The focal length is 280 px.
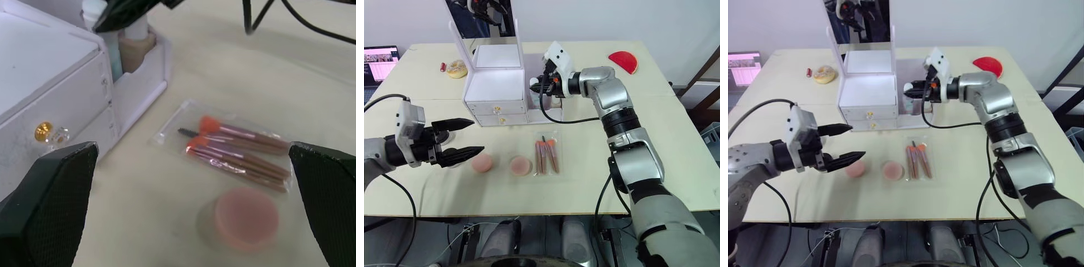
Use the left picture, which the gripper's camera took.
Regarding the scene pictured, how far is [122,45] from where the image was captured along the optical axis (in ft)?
0.96

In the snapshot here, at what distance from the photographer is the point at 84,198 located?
84 mm

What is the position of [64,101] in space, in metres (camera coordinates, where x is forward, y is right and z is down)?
(0.198, -0.082, -0.023)

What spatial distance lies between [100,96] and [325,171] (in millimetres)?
191

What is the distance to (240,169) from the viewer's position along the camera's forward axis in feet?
0.94

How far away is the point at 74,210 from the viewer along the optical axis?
7.5 cm

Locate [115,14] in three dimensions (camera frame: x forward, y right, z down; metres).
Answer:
(0.243, -0.055, -0.105)

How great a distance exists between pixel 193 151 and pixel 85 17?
0.17 metres

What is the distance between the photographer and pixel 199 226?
0.809 ft

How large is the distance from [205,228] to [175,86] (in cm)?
21.0

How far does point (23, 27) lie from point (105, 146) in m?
0.13

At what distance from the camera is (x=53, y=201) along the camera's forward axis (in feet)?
0.21

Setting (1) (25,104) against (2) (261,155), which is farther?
(2) (261,155)

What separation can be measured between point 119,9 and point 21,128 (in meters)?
0.14

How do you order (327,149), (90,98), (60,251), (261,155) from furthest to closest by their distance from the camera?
(261,155)
(90,98)
(327,149)
(60,251)

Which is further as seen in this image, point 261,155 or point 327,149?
point 261,155

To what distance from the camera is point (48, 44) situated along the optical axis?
226 mm

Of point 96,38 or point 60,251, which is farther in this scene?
point 96,38

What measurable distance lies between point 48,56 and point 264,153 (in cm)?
22.9

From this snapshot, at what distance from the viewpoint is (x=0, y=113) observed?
0.544 ft

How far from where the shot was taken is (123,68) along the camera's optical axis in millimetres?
311

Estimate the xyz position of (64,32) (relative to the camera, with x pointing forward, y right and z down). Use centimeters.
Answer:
(23.3, -9.7, -8.6)

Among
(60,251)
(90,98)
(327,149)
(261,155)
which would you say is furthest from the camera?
(261,155)
